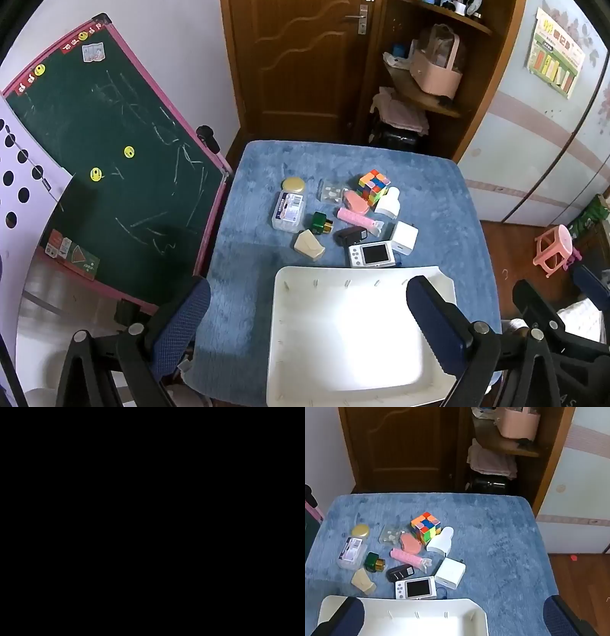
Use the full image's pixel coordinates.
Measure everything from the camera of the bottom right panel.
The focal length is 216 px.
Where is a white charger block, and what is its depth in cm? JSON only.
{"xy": [450, 573], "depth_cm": 47.0}
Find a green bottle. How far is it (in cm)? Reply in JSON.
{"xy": [374, 561], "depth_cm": 47.3}
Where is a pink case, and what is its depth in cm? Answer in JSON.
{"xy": [406, 556], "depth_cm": 50.1}
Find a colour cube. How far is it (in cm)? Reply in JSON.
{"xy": [425, 527], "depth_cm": 52.0}
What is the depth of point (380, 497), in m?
0.66
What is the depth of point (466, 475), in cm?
157.6
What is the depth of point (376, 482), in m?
1.66
